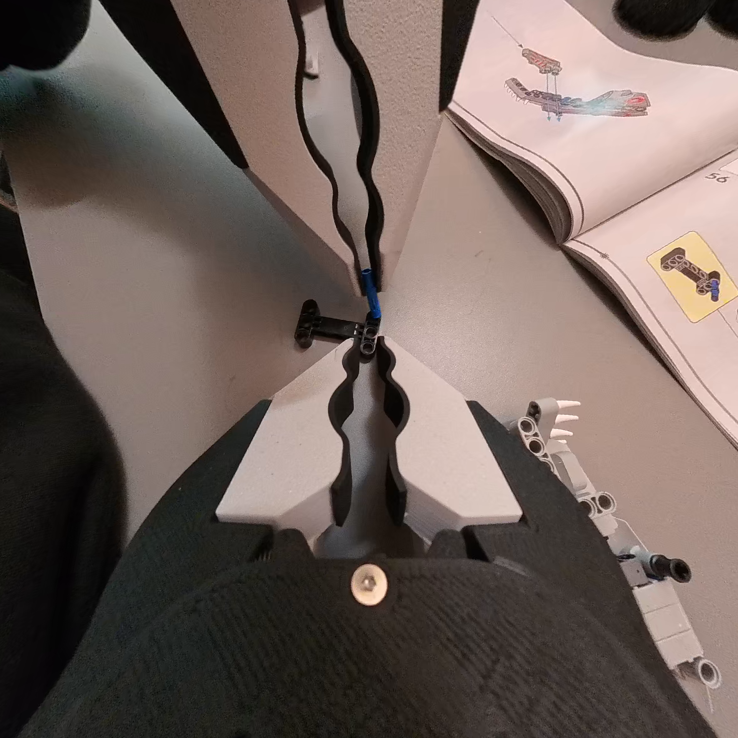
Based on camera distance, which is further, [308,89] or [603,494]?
[308,89]

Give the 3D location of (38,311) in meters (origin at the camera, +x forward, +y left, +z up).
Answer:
(0.163, 0.174, 0.030)

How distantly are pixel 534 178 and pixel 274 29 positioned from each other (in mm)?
143

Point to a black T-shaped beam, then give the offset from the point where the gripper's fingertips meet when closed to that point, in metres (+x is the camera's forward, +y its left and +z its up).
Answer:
[335,323], offset (0.001, 0.017, 0.008)

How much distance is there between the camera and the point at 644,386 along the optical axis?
0.481 feet

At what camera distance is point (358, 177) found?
18.4cm

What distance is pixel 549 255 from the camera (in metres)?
0.167

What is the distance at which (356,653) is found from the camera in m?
0.043

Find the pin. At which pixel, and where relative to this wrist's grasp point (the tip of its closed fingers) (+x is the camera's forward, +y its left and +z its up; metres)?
[371,296], offset (-0.014, -0.001, 0.018)

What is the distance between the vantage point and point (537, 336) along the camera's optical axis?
15.5cm

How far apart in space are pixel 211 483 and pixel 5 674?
3.86 inches

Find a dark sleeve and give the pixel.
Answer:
(48, 399)

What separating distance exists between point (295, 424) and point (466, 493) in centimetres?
4.7

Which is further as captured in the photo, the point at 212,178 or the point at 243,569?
the point at 212,178

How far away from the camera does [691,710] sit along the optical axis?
41 millimetres

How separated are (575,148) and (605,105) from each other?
0.147ft

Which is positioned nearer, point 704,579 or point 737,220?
point 704,579

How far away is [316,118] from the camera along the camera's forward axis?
0.646ft

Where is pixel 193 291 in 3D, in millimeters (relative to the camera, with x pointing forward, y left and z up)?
(166, 94, 42)

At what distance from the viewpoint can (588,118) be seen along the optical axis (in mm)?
171
